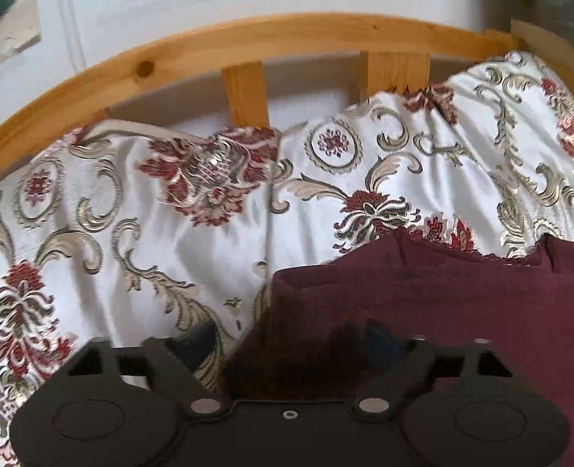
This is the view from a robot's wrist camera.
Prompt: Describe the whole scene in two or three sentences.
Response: A dark maroon cloth item, probably a garment, lies on a shiny white fabric with red and gold floral and scroll patterns. Behind the fabric is a curved, light-brown wooden rail with short uprights, in front of a pale wall. Black gripper parts, out of focus, fill the bottom of the view.

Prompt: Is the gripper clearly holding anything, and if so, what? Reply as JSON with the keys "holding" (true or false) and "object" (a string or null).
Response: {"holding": false, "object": null}

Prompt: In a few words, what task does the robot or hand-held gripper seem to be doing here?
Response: Probably handling or folding a garment

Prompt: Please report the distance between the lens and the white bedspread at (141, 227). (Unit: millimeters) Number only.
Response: 255

